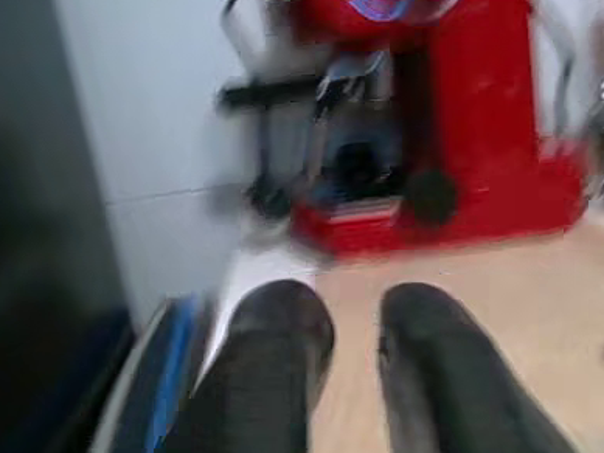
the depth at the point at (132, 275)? 78.0 cm
